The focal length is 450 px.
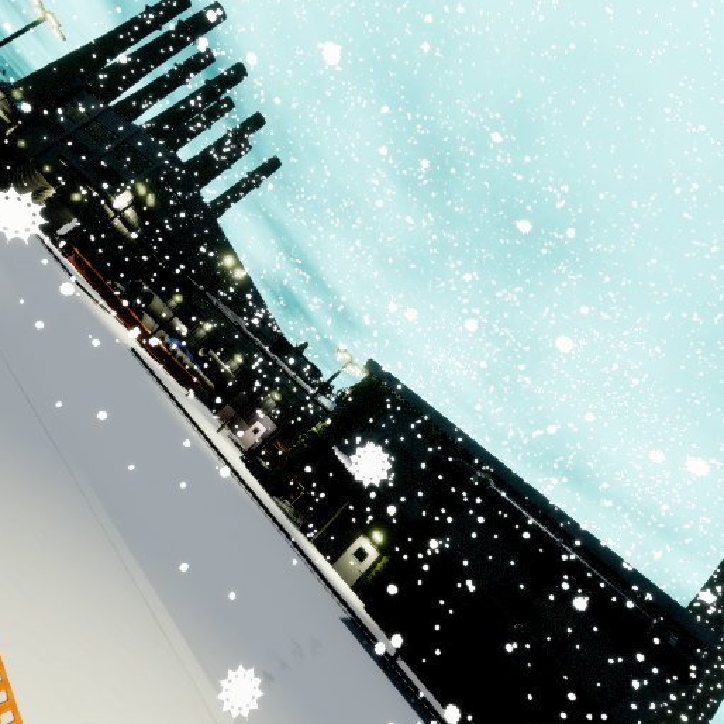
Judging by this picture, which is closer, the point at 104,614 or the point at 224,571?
the point at 104,614

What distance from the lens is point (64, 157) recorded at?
1870 inches

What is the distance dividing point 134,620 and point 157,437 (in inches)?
443

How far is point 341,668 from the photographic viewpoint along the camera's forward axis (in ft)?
40.1

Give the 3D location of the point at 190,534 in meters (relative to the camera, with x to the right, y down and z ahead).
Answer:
(-4.13, 4.15, 10.63)

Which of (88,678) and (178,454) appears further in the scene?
(178,454)

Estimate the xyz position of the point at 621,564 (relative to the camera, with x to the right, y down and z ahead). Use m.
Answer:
(12.50, 9.78, 21.88)

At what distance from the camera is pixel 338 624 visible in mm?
16282

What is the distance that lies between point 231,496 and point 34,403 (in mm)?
11554

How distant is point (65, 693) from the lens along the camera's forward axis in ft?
12.3

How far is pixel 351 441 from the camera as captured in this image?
28.4 metres

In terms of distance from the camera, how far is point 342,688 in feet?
36.1

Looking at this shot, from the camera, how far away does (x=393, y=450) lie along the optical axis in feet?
91.4

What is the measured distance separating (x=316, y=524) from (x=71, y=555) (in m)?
21.6

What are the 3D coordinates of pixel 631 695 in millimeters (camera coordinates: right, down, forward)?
(11887, 14742, 19916)

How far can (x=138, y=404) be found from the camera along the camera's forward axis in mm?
17532

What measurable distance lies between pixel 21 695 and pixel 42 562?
5.73ft

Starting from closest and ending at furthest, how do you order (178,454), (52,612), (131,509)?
1. (52,612)
2. (131,509)
3. (178,454)

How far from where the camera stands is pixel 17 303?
46.8ft

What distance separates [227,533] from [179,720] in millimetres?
9129

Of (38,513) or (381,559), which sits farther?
(381,559)

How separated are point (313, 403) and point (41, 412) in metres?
32.7

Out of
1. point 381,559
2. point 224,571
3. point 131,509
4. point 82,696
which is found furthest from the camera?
point 381,559
